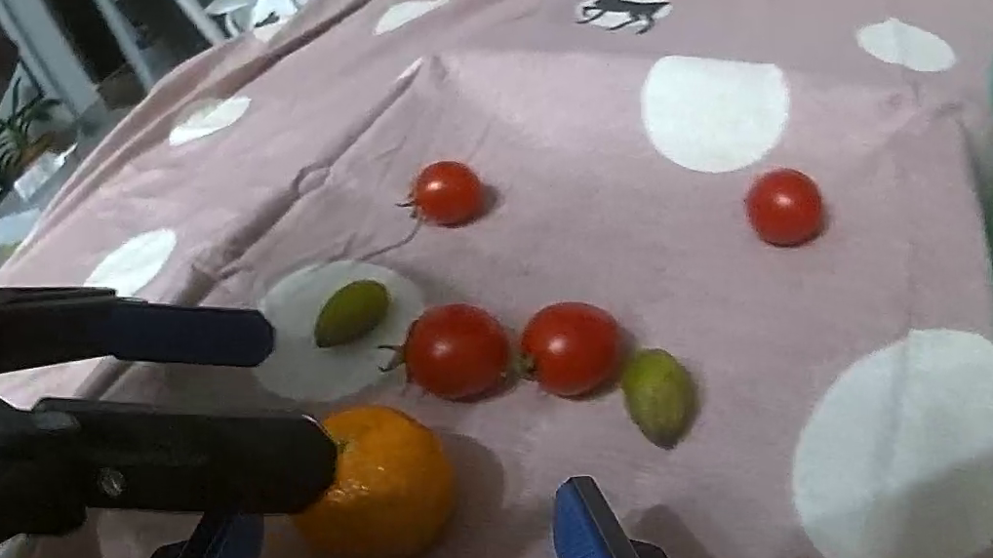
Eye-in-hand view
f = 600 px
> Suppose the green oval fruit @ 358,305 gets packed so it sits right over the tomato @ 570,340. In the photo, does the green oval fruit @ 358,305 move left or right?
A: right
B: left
A
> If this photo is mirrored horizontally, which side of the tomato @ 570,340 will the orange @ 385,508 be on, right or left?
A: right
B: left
A
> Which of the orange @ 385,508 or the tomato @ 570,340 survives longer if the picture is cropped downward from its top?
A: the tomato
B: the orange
B
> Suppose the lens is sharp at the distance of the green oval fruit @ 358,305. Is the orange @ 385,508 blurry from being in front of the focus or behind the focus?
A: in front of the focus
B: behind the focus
A
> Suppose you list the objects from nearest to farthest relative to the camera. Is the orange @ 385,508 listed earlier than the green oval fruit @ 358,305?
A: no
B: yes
B
